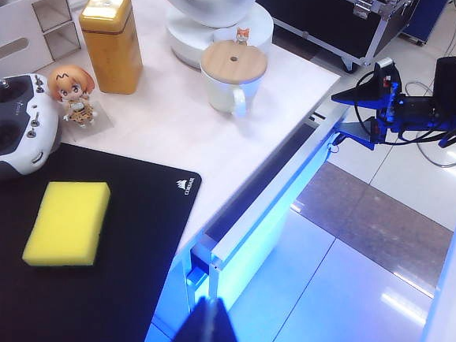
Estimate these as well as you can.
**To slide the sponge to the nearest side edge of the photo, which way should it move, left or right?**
left

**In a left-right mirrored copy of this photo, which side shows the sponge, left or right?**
right

